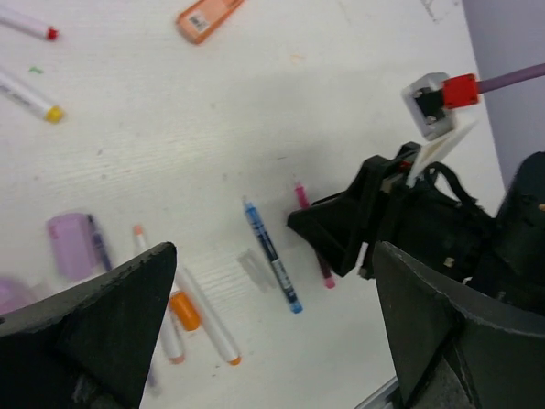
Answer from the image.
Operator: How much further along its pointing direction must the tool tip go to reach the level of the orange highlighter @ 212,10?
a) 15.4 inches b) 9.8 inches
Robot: b
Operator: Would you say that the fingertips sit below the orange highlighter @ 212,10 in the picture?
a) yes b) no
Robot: a
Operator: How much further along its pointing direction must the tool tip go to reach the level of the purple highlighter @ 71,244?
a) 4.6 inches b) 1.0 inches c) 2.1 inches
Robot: c
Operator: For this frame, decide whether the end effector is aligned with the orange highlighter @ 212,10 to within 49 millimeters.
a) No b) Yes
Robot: a
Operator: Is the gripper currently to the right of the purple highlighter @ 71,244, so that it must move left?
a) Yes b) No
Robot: a
